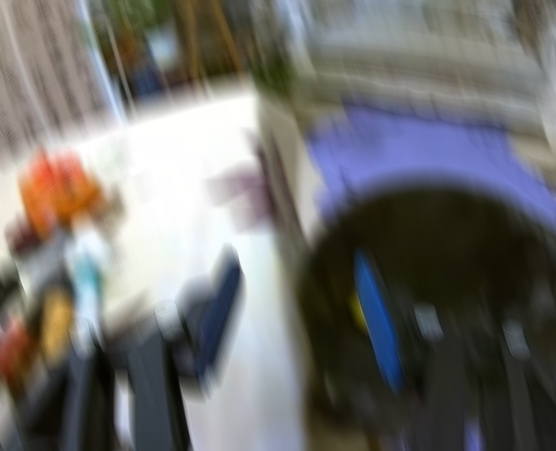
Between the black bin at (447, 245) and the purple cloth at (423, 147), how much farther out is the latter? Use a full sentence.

The depth of the purple cloth at (423, 147) minus the depth of the black bin at (447, 245) comes out to 91.2 cm.

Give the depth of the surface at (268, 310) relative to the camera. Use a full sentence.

Seen from the camera, the surface at (268, 310) lies at a depth of 17.1 cm.

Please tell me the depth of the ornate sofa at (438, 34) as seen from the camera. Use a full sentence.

The camera is separated from the ornate sofa at (438, 34) by 113.2 cm.

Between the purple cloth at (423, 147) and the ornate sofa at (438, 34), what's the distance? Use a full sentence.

Between the purple cloth at (423, 147) and the ornate sofa at (438, 34), the distance is 60.5 cm.

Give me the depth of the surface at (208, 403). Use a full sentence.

Measured from the camera, the surface at (208, 403) is 13.6 cm away.

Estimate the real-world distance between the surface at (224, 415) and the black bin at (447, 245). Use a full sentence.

A straight line from the surface at (224, 415) to the black bin at (447, 245) would be 31.8 cm long.

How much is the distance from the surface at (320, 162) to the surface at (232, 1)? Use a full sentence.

The surface at (320, 162) and the surface at (232, 1) are 90.4 cm apart.

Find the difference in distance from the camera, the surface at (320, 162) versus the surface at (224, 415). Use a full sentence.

The surface at (320, 162) sits deeper in the scene than the surface at (224, 415), by 116.6 cm.

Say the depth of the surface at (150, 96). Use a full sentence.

Relative to the camera, the surface at (150, 96) sits at a depth of 148.9 cm.

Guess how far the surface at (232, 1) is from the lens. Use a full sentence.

The surface at (232, 1) has a depth from the camera of 116.3 cm.

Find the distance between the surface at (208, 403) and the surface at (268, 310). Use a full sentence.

The surface at (208, 403) and the surface at (268, 310) sit about 6.5 cm from each other.

